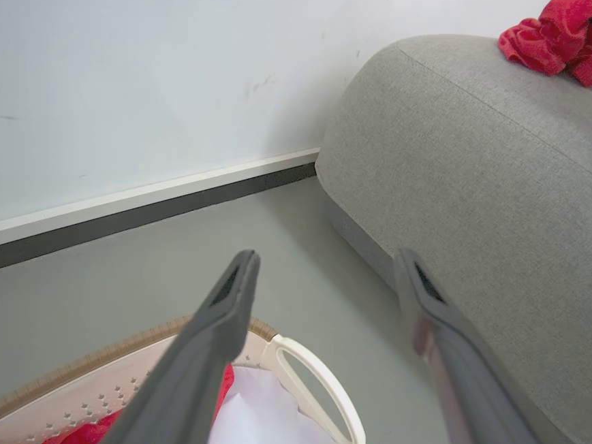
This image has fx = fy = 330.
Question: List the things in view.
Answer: sofa-like grey furniture, basket, red and white cloth, wall, floor, gripper fingers

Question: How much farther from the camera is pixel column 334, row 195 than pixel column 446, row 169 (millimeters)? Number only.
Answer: 151

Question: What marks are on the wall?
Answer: a few faint dark scuffs

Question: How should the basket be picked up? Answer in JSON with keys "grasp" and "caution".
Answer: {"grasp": "close the gripper around the white loop handle", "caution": "lift slowly and keep it level so the cloth inside doesn't spill"}

